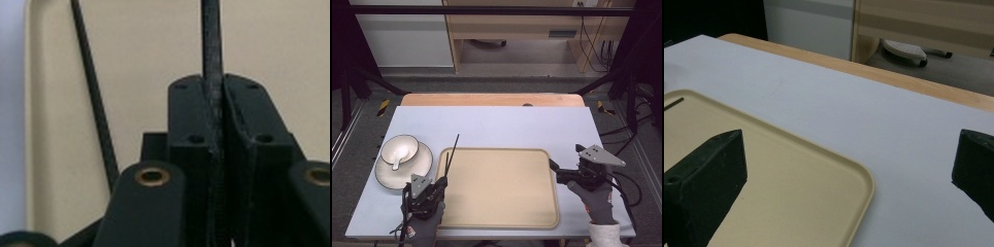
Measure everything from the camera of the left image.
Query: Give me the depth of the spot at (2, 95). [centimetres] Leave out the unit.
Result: 19.2
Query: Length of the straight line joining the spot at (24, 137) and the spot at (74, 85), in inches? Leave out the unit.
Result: 1.3
